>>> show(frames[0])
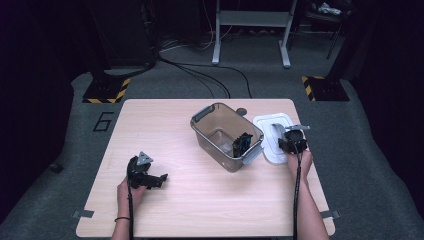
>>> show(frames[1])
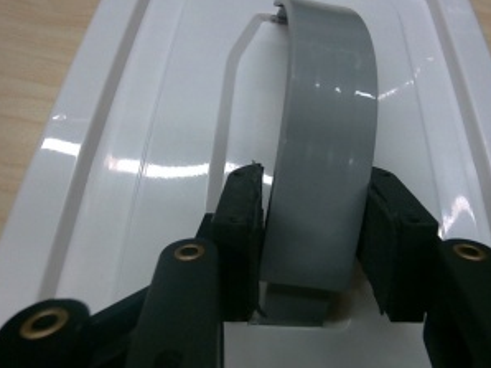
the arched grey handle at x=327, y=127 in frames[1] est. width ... 2.2 cm.
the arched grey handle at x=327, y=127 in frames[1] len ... 7.2 cm.
